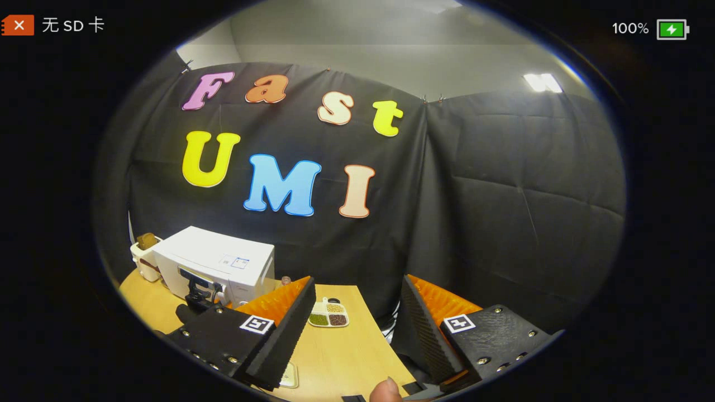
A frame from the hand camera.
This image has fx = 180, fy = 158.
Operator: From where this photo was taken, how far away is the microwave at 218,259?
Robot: That's 39 cm.
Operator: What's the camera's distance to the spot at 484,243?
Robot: Approximately 54 cm.
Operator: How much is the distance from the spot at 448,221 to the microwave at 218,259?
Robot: I'd say 90 cm.
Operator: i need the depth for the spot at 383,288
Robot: It's about 90 cm away.
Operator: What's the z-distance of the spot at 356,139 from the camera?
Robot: 82 cm from the camera.
